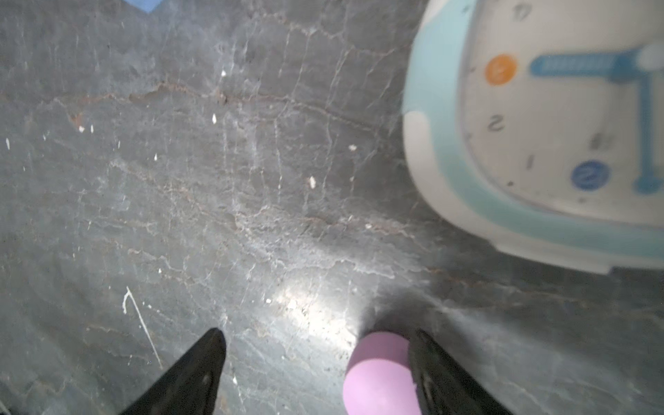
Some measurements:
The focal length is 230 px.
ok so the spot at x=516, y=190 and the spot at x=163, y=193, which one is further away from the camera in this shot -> The spot at x=163, y=193.
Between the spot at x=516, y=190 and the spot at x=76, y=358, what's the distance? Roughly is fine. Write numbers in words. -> Thirty-nine centimetres.
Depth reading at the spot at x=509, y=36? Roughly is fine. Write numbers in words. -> Six centimetres.
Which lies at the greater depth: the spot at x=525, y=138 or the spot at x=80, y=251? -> The spot at x=80, y=251.
